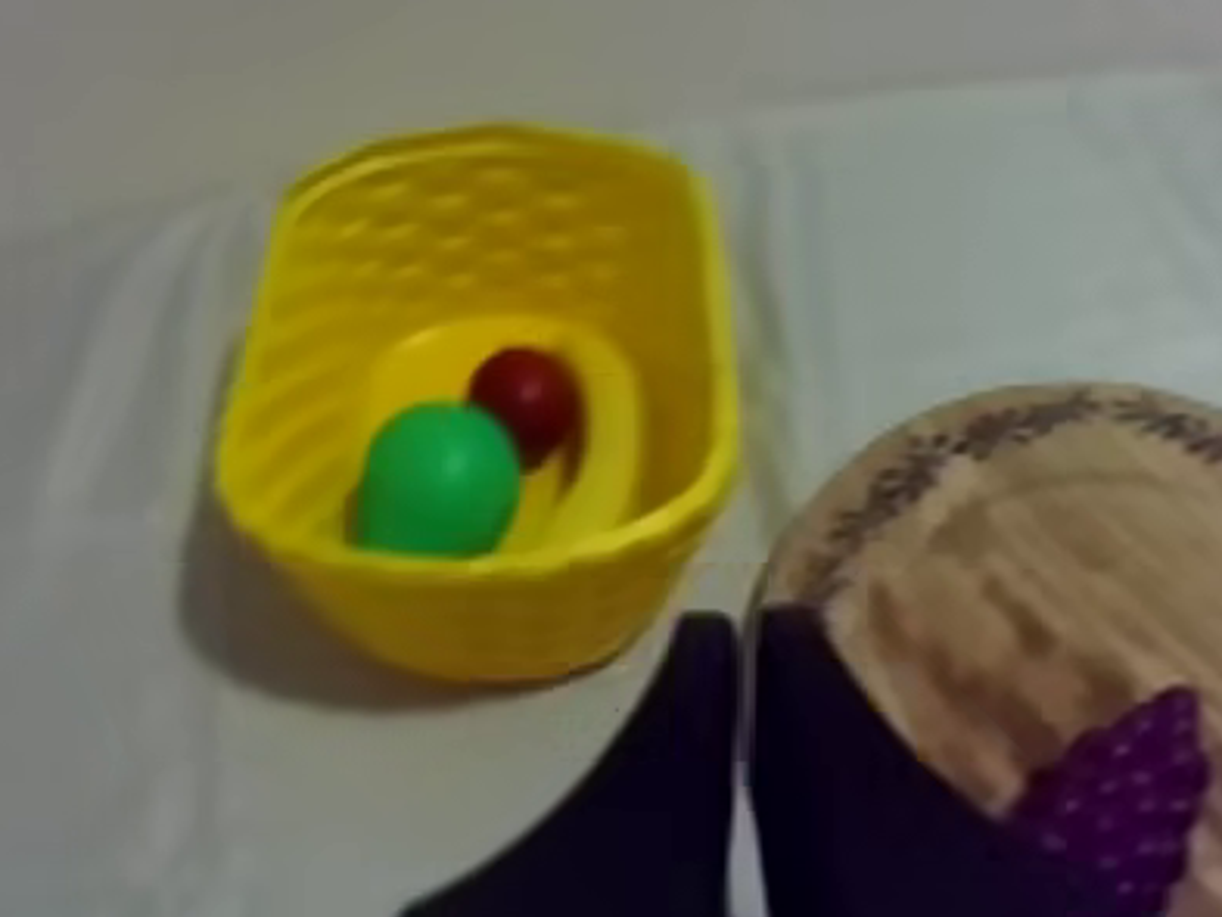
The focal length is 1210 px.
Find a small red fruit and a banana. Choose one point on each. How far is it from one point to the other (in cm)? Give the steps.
Small red fruit: at (527, 399), depth ≈ 54.5 cm
Banana: at (604, 449), depth ≈ 54.7 cm
Difference in the image plane ≈ 4.2 cm
Depth difference = 54.7 - 54.5 = 0.2 cm
Distance = sqrt(difference in the image plane^2 + depth difference^2) = sqrt(4.2^2 + 0.2^2) = 4.2 cm
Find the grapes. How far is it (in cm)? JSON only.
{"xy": [1124, 791], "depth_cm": 42.7}
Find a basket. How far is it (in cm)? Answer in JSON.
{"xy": [471, 613], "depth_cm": 43.0}
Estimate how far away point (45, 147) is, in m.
0.625
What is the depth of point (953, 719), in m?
0.471
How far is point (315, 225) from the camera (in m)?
0.526
